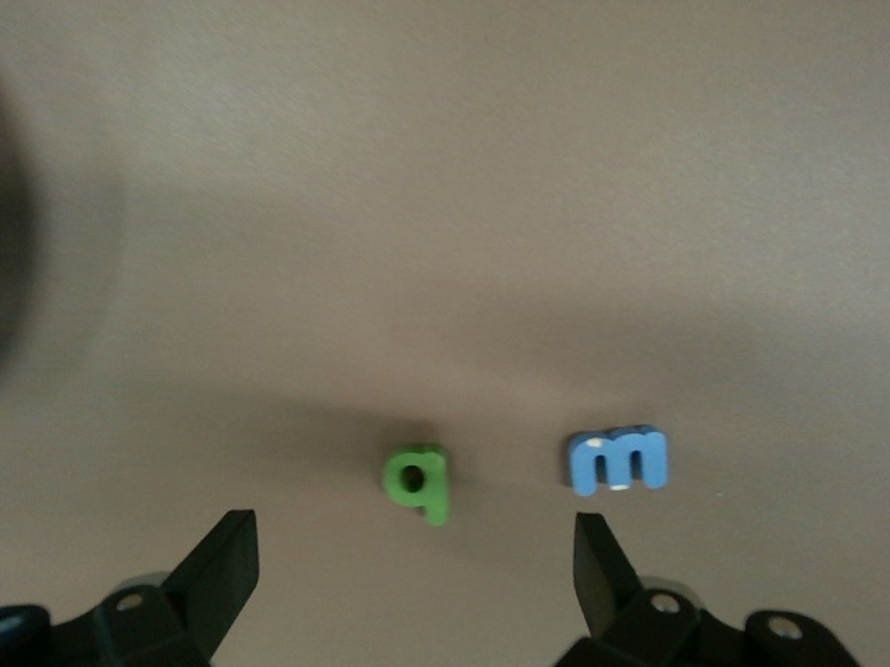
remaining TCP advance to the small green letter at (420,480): 5 centimeters
